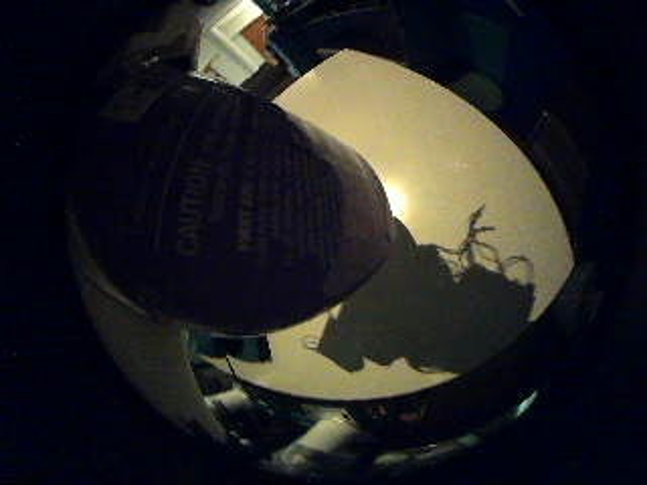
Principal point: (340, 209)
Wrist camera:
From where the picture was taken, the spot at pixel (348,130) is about 26 cm away.
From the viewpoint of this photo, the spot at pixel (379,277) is 17 cm away.
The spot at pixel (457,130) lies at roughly 17 cm from the camera.
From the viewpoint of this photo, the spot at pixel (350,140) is 25 cm away.
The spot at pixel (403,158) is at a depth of 20 cm.
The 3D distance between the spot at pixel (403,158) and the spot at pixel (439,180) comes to 6 cm.
